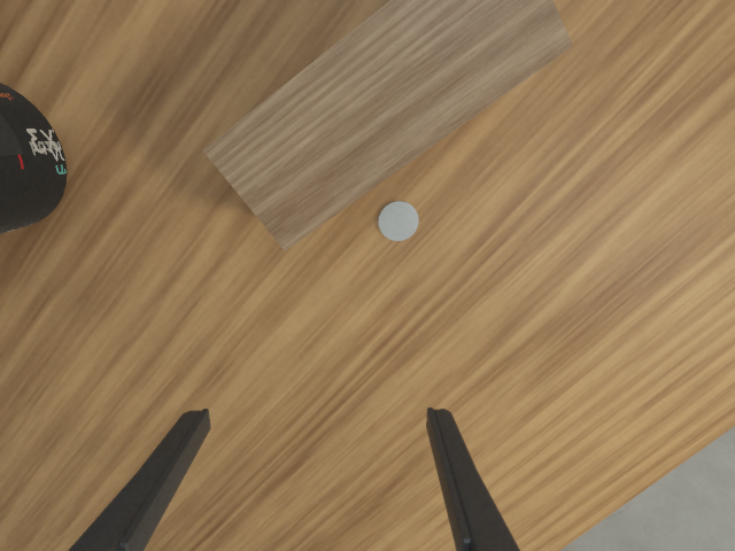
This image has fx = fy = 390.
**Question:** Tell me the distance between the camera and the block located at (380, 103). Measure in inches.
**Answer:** Approximately 6.0 inches.

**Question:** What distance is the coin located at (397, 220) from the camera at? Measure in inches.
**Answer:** The coin located at (397, 220) sits about 8.7 inches away.

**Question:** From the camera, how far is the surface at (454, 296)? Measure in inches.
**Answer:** The surface at (454, 296) sits about 9.5 inches away.

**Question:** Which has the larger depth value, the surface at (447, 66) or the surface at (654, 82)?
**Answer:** I think the surface at (654, 82).

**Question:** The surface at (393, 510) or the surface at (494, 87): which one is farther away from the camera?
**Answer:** The surface at (393, 510) is the more distant one.

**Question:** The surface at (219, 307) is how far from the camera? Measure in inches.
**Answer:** Estimated at 9.2 inches.

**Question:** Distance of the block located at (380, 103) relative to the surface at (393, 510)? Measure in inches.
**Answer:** I'd say 11.3 inches.

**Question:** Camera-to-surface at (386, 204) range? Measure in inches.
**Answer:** Approximately 8.6 inches.

